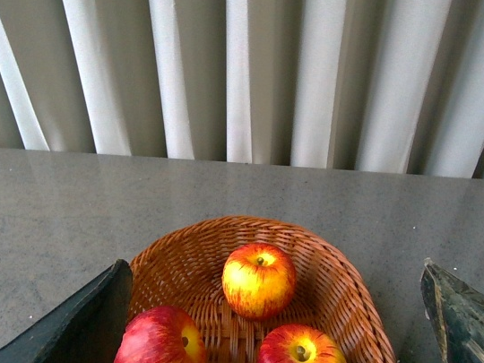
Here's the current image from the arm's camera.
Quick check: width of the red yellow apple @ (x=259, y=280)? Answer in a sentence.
The red yellow apple @ (x=259, y=280) is roughly 7.1cm across.
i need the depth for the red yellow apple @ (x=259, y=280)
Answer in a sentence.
The camera's distance to the red yellow apple @ (x=259, y=280) comes out to 33.1cm.
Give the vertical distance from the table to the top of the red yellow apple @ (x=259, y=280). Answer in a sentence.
The top of the red yellow apple @ (x=259, y=280) is 8.3cm above the table.
